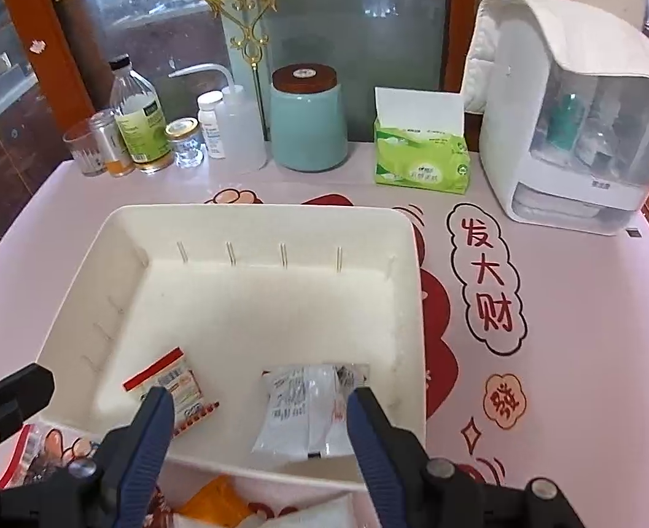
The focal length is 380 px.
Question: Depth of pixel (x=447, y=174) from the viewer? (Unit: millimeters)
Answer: 470

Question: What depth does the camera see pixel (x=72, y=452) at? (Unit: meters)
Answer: 0.268

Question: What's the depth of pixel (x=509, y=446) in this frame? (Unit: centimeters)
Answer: 28.5

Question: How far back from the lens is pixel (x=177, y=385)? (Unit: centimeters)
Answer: 30.6

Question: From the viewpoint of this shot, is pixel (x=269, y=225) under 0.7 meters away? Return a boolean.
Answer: True

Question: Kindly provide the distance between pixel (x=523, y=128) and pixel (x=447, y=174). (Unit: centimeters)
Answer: 12.9

